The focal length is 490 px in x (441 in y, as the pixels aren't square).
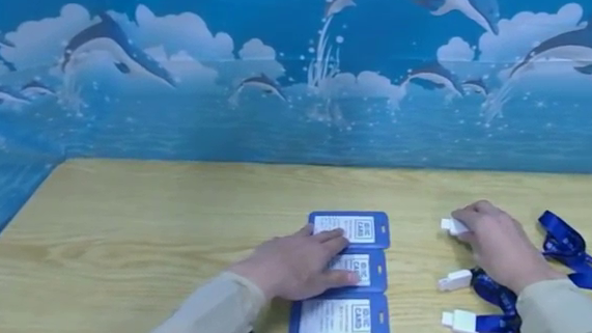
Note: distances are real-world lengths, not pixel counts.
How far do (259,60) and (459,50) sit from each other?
24.9 centimetres

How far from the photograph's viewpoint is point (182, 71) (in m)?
0.646

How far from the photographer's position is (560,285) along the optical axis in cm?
46.8

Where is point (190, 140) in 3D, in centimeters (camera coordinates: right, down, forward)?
(-15.7, -4.5, 76.9)

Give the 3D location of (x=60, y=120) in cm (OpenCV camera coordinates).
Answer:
(-33.8, -7.6, 75.9)

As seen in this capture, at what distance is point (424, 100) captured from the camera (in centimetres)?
63.7

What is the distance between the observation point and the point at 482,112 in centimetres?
63.5

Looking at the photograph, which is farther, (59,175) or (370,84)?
(59,175)

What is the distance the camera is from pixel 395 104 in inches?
25.75

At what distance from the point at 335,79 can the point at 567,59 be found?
29.0 centimetres

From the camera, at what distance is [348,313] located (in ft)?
1.923

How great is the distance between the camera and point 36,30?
0.611m

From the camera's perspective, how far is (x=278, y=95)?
26.15 inches

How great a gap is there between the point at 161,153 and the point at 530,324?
57.7 centimetres

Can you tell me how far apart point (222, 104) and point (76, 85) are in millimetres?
201

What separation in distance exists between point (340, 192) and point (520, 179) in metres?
0.281

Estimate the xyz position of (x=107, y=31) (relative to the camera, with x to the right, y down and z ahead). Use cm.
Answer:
(-23.5, -18.9, 63.5)

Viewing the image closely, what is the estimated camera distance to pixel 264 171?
2.562 ft

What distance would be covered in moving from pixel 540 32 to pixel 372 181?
34.2 cm

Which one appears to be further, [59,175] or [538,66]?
[59,175]

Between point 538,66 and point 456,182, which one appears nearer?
point 538,66
